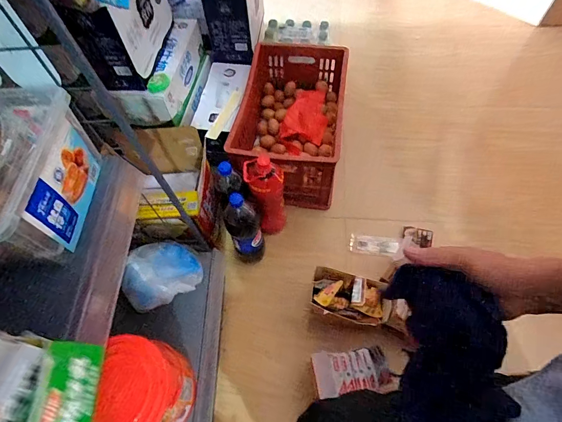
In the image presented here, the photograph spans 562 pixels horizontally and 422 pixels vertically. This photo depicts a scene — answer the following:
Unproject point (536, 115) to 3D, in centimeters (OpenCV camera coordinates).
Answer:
(89.0, -33.1, 114.3)

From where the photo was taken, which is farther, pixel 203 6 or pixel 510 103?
pixel 510 103

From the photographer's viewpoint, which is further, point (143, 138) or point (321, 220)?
point (321, 220)

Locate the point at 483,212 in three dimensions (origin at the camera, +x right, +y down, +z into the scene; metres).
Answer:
(0.637, 0.004, 1.030)

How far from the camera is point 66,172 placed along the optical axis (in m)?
0.393

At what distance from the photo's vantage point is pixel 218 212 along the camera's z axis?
86.0 cm

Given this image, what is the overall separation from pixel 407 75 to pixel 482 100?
272mm

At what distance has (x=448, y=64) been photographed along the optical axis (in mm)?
1192

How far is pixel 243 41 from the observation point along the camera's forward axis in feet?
3.214

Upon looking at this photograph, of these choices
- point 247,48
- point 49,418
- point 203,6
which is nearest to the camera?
point 49,418

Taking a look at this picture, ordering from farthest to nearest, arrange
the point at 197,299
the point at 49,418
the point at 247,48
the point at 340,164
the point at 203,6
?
the point at 340,164, the point at 247,48, the point at 203,6, the point at 197,299, the point at 49,418

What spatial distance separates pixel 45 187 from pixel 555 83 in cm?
152.8

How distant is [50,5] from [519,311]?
2.978 feet

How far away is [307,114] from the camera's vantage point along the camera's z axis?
110.1 cm

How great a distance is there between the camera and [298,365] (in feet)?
2.743

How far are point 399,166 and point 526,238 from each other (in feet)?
1.409

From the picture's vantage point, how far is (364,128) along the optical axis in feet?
3.815

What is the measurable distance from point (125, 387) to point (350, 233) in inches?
27.80

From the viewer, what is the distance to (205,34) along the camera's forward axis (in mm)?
1012

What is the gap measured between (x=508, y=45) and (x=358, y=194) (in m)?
0.786

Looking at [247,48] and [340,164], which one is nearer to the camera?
[247,48]

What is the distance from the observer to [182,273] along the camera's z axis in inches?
28.47

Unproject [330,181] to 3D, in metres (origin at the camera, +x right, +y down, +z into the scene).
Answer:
(0.146, -0.086, 0.959)
